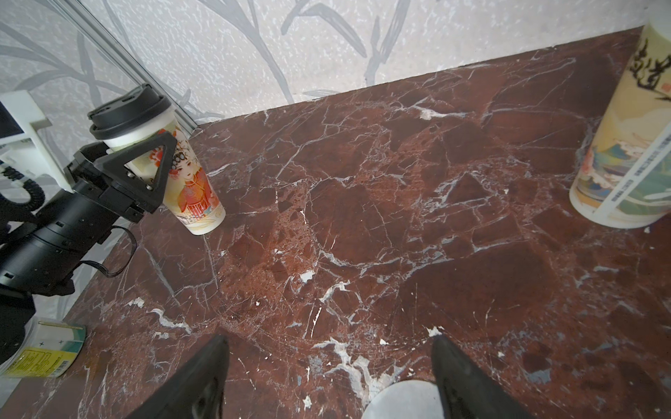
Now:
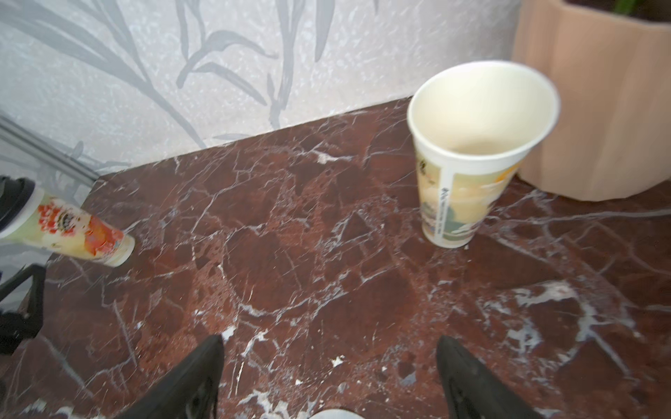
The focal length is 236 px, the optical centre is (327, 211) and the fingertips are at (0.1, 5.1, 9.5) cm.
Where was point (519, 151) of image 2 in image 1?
out of view
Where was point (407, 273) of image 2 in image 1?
[542, 250]
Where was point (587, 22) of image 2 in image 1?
out of view
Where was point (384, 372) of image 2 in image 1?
[500, 358]
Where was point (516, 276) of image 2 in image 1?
out of view
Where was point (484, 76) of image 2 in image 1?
out of view
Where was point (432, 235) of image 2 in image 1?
[590, 209]
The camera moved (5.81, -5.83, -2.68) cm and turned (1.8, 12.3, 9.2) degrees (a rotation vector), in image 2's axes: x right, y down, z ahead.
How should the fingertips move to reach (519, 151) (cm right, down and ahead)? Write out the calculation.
Same point in image 1: out of view, so can't triangulate
Estimated depth: about 14.3 cm
Right of the camera: about 11.6 cm
Down from the camera: about -3.4 cm
From the fingertips = (right, down, depth) - fingertips = (11.6, -3.4, 14.3) - (0.1, 5.1, 9.5) = (11.5, -8.5, 4.8) cm
Between the fingers? no
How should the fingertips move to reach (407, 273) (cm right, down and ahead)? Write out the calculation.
Same point in image 1: (542, 250)
Lens distortion: small
Corrected for the turn = (542, 250) rotated by (-1.8, -12.3, -9.2) degrees = (467, 225)
Parallax in x = 467 - 407 = 60 px
Pixels from centre = 467 - 327 = 140 px
Depth = (focal length * move right - pixels from centre * move ahead) / parallax = (236 * 5.81 - 140 * (-2.68)) / 60 = (1371.16 - (-375.2)) / 60 = 1746.36 / 60 = 29.1 cm
Right of the camera: about 9.8 cm
Down from the camera: about 7.2 cm
From the fingertips = (right, down, depth) - fingertips = (9.8, 7.2, 29.1) - (0.1, 5.1, 9.5) = (9.7, 2.1, 19.6) cm
Between the fingers? no
